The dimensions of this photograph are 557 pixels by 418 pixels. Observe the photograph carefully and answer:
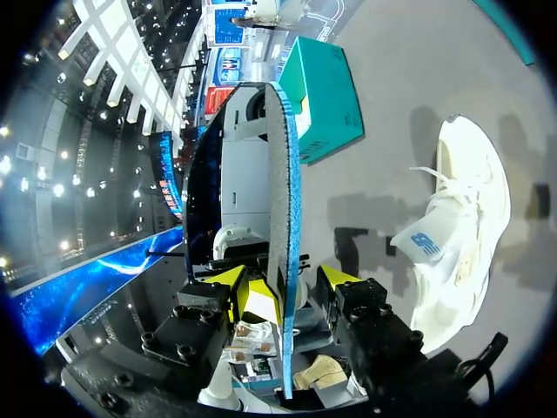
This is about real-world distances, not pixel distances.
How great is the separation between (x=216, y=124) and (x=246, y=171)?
2.920 feet

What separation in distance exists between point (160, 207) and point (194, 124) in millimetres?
3283

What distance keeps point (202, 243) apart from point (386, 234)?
8.893ft

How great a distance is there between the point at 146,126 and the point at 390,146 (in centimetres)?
729.0

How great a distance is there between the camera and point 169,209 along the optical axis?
209.32 inches

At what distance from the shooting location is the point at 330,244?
0.579 meters

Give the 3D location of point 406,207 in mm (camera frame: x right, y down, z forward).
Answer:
(224, 13, 281)

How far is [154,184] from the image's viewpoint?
5090 millimetres

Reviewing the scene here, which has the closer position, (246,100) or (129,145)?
(246,100)

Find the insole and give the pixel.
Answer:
(284, 192)

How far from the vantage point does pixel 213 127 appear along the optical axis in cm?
250.1

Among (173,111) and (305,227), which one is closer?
(305,227)

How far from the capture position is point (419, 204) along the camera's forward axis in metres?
0.251

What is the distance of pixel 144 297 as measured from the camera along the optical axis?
15.022 ft

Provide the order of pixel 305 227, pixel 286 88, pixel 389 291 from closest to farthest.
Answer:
pixel 389 291 → pixel 286 88 → pixel 305 227

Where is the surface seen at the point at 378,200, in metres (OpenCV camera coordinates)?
(0.205, 0.000, 0.358)

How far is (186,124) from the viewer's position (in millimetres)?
5982

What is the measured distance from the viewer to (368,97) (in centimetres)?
34.2
